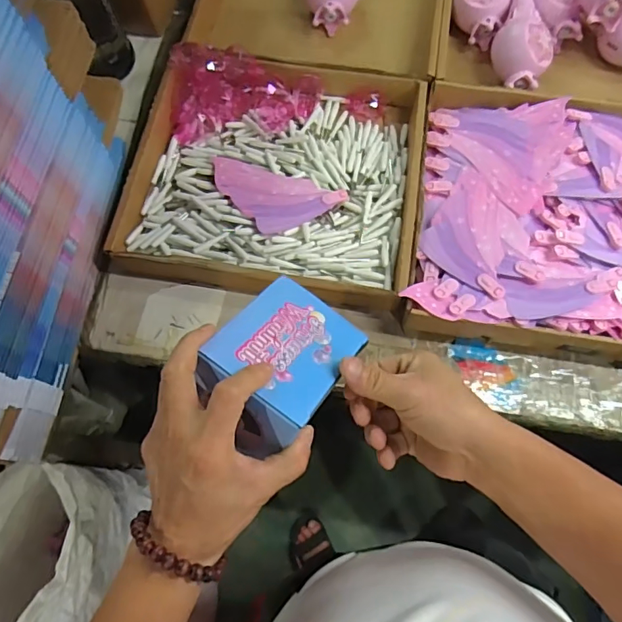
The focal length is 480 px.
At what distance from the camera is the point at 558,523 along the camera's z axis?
29.6 cm

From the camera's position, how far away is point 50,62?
51.7cm

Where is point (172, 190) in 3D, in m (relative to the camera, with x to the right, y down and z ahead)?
(-0.196, -0.171, 0.680)

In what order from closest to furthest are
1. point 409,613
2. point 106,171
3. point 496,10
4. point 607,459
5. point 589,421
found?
point 409,613 < point 589,421 < point 106,171 < point 496,10 < point 607,459

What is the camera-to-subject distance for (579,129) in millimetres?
646

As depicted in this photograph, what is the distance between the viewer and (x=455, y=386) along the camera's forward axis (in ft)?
1.10

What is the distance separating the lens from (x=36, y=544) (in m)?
0.85

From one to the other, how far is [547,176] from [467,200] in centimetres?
10.3

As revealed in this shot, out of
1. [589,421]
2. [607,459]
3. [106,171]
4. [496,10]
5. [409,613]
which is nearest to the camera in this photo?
[409,613]

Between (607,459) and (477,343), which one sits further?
(607,459)

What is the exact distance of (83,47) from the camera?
1.860 ft

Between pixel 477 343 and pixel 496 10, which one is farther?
pixel 496 10

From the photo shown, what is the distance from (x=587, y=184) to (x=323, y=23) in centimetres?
47.6

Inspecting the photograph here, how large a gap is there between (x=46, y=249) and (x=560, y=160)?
0.64 meters

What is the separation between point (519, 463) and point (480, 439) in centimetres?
2.6

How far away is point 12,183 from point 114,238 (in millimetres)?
149

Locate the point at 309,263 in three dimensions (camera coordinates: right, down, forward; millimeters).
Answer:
(-2, -61, 621)

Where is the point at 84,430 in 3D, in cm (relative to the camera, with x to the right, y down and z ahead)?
(-33.8, 17.9, 71.6)

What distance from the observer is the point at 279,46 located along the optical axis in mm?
769

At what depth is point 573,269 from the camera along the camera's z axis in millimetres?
577

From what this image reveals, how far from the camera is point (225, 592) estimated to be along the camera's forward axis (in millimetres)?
1133

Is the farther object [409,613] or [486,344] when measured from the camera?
[486,344]

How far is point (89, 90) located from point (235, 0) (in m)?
0.36
